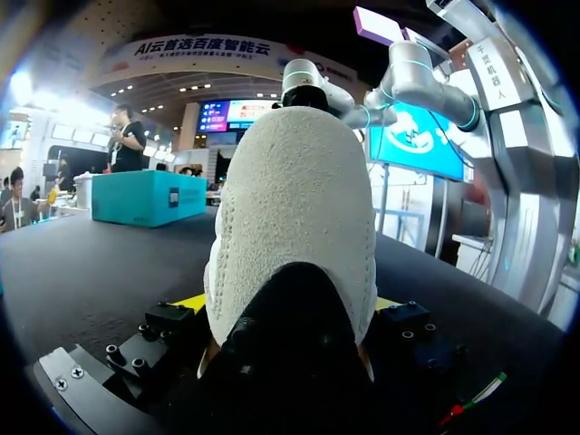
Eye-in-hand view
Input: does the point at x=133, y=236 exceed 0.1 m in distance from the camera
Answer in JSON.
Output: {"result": true}
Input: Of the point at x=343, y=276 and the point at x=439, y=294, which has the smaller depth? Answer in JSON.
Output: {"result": "point at x=343, y=276"}
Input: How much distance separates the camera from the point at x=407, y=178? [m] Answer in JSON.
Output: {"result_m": 3.19}
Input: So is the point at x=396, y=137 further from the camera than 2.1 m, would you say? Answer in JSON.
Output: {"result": false}
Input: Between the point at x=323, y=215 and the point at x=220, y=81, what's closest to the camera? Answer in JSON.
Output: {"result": "point at x=323, y=215"}
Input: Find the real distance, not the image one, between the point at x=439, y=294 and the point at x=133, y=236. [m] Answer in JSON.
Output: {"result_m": 0.52}
